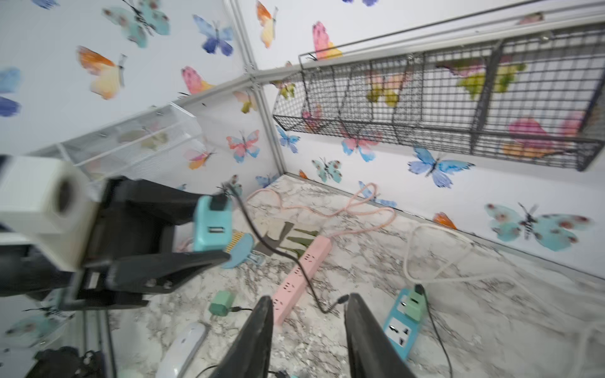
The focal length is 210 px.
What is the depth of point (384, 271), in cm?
49.4
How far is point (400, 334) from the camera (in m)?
0.366
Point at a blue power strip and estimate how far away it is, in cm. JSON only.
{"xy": [402, 328], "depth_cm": 37.1}
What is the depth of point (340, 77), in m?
0.549
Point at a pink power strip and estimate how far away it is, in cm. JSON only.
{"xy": [290, 290], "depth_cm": 47.7}
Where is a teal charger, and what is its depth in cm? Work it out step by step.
Position in the image: (213, 230)
Endpoints: (212, 196), (212, 250)
Apparent size = 250 - 196 = 54 px
Actual size: about 3.9 cm
Distance = focal length * actual size / apparent size = 210 * 3.9 / 54 = 15.2 cm
